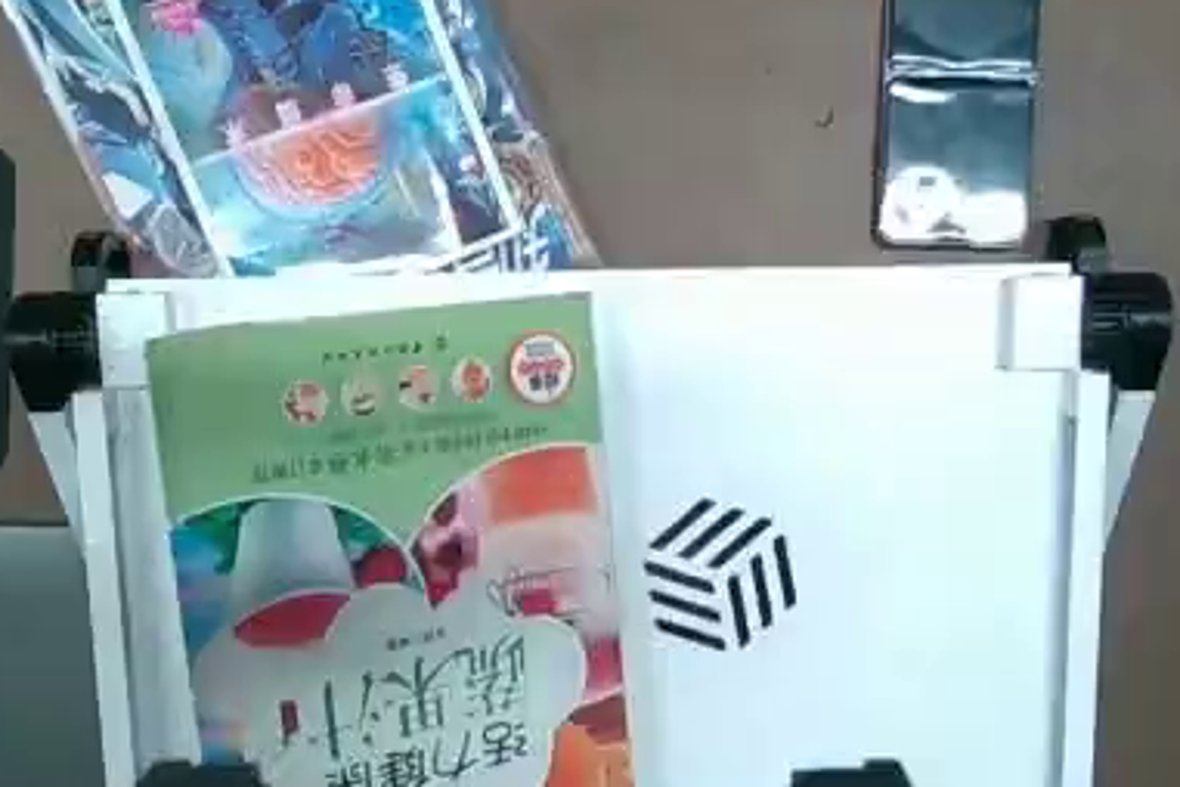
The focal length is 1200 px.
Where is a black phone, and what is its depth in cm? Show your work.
Position in the image: (961, 113)
Endpoints: (881, 70), (1038, 79)
Size in the image = √((1038 - 881)² + (79 - 70)²) = 157 px
Actual size ≈ 7.7 cm
Depth = focal length · actual size / size in the image = 1200 · 7.7 / 157 = 58.9 cm
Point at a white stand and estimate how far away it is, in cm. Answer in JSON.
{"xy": [881, 559], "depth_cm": 50.5}
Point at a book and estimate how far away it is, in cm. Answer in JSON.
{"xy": [397, 590], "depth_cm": 44.8}
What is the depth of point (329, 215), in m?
0.570
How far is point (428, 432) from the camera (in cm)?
44.9
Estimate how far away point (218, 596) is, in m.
0.412
